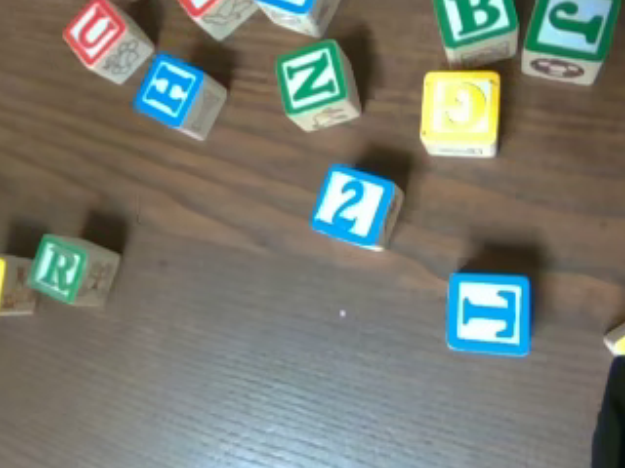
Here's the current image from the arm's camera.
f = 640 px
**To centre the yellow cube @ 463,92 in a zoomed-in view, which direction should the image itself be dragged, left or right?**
left

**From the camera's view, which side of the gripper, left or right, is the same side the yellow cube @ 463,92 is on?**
right

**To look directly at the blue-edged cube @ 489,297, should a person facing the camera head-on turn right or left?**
left

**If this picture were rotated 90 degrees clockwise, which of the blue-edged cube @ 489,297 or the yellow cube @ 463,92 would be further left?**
the blue-edged cube

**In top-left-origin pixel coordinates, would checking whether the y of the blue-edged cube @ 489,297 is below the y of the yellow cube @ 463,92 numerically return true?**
no

